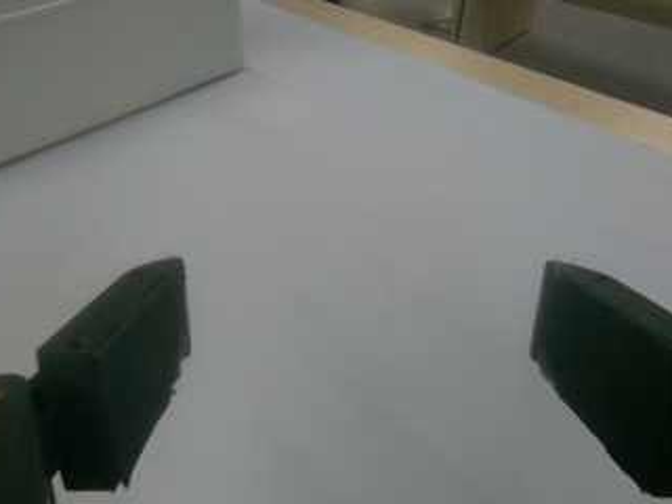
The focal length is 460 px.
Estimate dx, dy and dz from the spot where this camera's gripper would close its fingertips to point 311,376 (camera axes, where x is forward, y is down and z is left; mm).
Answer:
(101, 52, 16)

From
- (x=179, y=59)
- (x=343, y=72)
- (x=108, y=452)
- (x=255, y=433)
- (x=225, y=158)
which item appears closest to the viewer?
(x=108, y=452)

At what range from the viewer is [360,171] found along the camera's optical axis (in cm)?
31.7

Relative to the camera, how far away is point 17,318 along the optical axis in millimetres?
236

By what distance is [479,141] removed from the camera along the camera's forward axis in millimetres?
336

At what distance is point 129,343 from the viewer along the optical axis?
72 mm

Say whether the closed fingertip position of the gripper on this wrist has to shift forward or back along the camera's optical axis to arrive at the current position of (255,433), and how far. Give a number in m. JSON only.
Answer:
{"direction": "forward", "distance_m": 0.083}

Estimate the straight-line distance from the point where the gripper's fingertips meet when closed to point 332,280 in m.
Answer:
0.139

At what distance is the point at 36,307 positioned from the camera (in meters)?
0.241

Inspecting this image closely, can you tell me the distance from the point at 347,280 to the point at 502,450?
4.33 inches

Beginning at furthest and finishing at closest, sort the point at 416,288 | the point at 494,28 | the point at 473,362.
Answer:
the point at 494,28 → the point at 416,288 → the point at 473,362

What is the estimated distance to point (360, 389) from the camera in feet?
0.684

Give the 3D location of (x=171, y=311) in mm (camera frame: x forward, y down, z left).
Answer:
(88, 12, 32)

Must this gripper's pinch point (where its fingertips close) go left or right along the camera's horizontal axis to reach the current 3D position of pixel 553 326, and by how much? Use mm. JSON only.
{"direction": "right", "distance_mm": 38}

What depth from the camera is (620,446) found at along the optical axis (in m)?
0.077

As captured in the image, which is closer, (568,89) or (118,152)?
(118,152)

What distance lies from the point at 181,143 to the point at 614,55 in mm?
2114

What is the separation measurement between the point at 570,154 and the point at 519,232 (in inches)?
3.69

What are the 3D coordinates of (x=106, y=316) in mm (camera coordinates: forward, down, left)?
(73, 10, 38)

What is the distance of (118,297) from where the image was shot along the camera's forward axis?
3.12 inches

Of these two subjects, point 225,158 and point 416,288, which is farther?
point 225,158

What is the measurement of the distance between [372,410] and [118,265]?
0.548 feet

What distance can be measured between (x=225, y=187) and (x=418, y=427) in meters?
0.196

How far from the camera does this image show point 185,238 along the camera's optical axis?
27.6 cm

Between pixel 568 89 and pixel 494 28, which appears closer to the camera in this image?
pixel 568 89

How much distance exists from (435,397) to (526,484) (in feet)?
0.153

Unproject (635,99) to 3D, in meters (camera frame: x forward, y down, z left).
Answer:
(1.646, -0.540, -1.058)
